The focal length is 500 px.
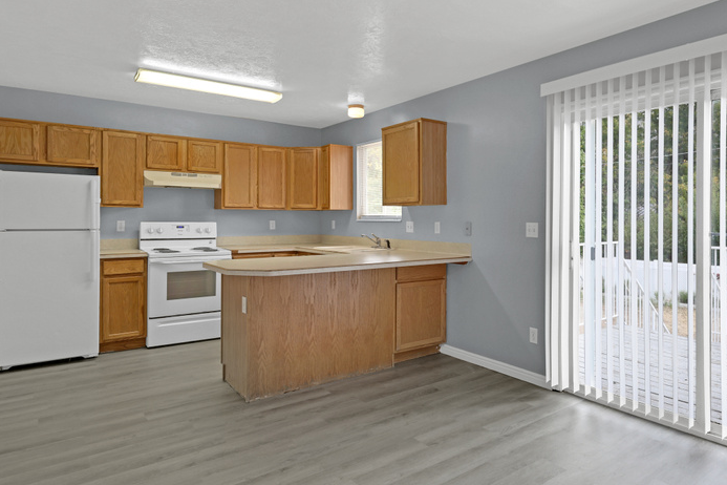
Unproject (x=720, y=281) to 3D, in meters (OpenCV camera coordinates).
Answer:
(1.95, 0.22, 2.52)

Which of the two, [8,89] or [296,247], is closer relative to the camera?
[8,89]

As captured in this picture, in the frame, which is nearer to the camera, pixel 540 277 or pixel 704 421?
pixel 704 421

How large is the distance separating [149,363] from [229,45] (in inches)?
108

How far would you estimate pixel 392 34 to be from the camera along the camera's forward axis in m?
3.22

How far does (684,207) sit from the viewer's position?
265cm

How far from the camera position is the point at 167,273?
5041mm

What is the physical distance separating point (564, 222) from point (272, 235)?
13.2ft

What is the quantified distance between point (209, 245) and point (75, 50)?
99.6 inches

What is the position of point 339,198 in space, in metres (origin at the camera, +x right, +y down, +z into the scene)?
(-0.26, -0.53, 6.03)

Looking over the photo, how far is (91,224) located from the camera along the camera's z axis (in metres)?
4.65

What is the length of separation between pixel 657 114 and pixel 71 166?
5.06 metres

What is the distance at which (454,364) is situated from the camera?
13.8ft

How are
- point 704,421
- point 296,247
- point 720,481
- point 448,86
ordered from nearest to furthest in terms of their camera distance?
1. point 720,481
2. point 704,421
3. point 448,86
4. point 296,247

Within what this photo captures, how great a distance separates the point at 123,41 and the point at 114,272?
89.2 inches

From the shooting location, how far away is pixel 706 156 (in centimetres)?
253

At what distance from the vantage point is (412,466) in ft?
8.26

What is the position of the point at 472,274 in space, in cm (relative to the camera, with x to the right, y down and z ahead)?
(97, 28, 426)

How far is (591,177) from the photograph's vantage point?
3142mm

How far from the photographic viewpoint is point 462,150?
4.31 metres

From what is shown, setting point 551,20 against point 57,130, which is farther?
point 57,130

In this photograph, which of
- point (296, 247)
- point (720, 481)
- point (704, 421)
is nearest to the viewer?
point (720, 481)

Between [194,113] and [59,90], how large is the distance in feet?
4.07
